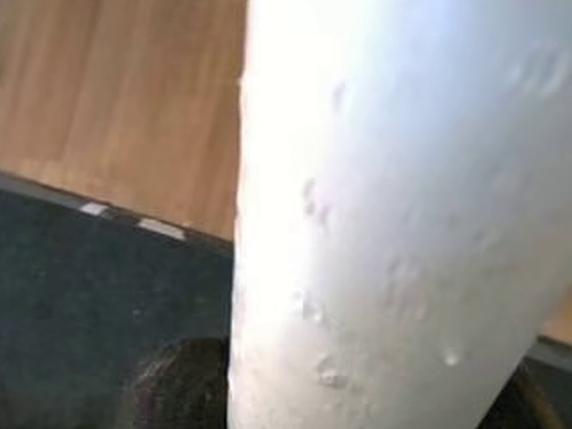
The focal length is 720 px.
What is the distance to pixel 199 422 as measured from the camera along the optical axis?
0.226 ft

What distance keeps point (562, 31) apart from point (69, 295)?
854mm

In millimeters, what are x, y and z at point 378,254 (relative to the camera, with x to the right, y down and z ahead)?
(9, 4, 76)

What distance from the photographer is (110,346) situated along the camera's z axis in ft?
2.674

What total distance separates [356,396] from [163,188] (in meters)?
0.818

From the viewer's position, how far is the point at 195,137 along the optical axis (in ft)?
2.852

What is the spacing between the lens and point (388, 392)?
0.208 ft

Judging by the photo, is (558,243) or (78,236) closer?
(558,243)

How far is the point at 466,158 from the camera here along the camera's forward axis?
0.067 m

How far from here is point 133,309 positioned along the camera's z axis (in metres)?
0.819

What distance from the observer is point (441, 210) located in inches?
2.81

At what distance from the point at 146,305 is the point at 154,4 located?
0.395 m

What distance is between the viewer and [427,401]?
63mm

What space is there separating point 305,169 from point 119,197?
2.734 ft

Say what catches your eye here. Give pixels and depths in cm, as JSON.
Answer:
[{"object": "thick white handle", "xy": [445, 185], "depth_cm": 7.0}]

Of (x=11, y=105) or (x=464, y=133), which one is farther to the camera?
(x=11, y=105)

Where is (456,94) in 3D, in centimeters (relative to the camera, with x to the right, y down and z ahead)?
(1.4, -1.0, 6.3)
